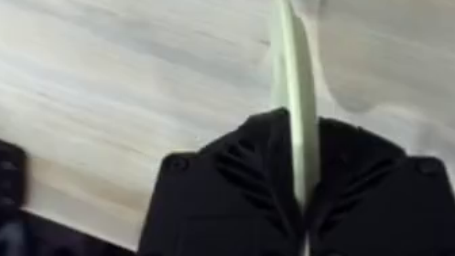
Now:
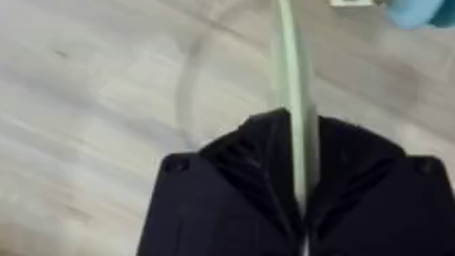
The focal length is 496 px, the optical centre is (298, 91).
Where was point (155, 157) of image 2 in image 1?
hidden
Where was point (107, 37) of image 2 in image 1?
[320, 17]
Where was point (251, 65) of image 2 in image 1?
out of view
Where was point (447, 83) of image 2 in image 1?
out of view
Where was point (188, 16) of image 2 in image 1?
out of view
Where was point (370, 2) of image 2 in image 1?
out of view
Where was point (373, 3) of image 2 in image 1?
out of view
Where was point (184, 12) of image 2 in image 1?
out of view
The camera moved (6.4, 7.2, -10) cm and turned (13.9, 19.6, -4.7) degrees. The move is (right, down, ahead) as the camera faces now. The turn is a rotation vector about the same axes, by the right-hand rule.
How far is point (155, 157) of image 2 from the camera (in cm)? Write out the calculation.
Same point in image 1: hidden, so can't triangulate
Depth by eye ≈ 43.6 cm
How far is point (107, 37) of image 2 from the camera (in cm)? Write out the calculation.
Same point in image 1: (320, 17)
Lens distortion: small
With the camera's turn undone = (320, 17) rotated by (-13.9, -19.6, 4.7) degrees = (147, 133)
Parallax in y = 133 - 37 = 96 px
Pixels from centre = 133 - 91 = 42 px
Depth = (focal length · move down - pixels from centre · move ahead) / parallax = (496 · 7.2 - 42 · (-10)) / 96 = (3571.2 - (-420)) / 96 = 3991.2 / 96 = 41.6 cm
